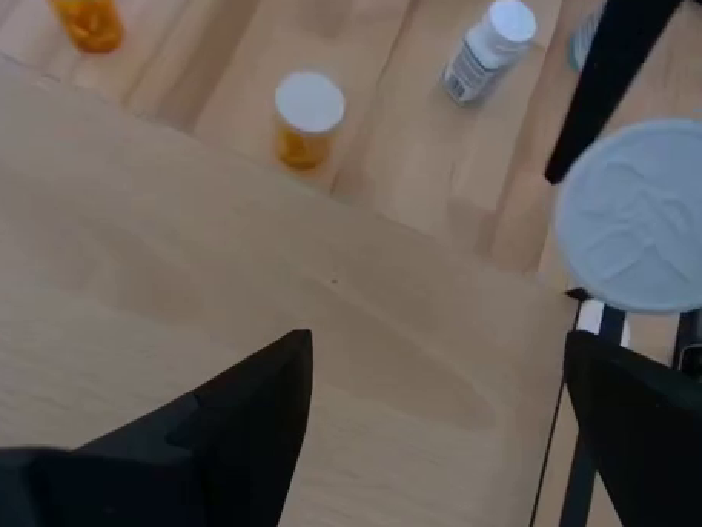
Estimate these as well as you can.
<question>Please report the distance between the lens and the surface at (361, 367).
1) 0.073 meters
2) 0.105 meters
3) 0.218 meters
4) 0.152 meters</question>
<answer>3)</answer>
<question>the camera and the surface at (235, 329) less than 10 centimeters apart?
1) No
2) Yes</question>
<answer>1)</answer>
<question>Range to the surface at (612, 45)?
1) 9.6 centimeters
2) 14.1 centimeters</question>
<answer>1)</answer>
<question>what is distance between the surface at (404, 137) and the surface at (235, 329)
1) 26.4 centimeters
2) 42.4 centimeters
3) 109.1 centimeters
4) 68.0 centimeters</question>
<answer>1)</answer>
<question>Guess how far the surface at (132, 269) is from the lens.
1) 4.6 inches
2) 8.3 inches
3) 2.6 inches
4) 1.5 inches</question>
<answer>2)</answer>
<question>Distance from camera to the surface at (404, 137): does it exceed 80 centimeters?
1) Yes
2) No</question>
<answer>2)</answer>
